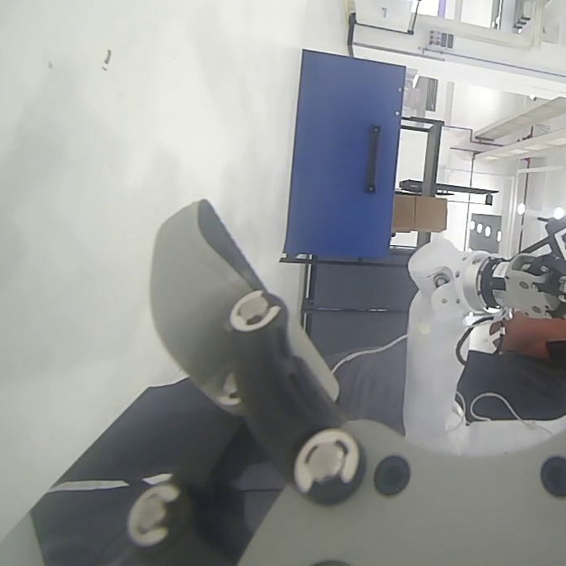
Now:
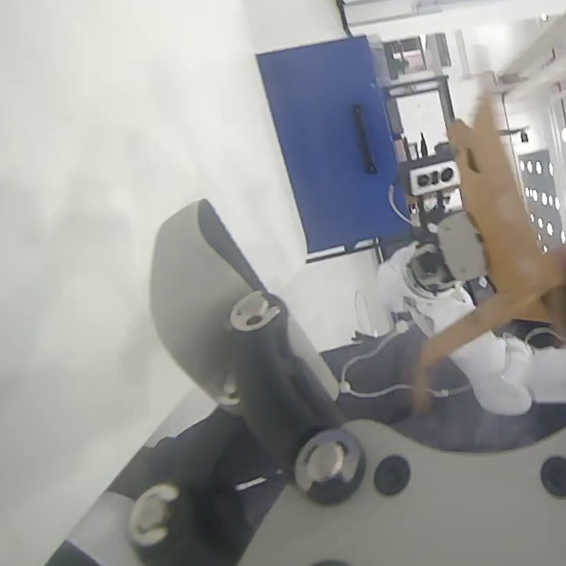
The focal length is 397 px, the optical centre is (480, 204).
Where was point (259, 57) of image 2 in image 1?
[304, 53]
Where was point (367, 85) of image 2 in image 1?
[393, 111]
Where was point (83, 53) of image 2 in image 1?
[201, 2]
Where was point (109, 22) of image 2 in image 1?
out of view
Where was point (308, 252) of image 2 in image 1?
[283, 251]
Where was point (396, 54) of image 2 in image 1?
hidden
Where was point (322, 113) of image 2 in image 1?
[342, 123]
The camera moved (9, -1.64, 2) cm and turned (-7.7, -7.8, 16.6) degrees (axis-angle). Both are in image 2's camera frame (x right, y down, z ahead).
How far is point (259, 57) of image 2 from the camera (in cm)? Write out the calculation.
Same point in image 1: (304, 53)
Lens distortion: too large to triangulate
Depth by eye ≈ 70.7 cm
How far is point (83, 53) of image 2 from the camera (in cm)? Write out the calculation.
Same point in image 1: (201, 2)
Lens distortion: too large to triangulate
Depth by eye ≈ 28.3 cm
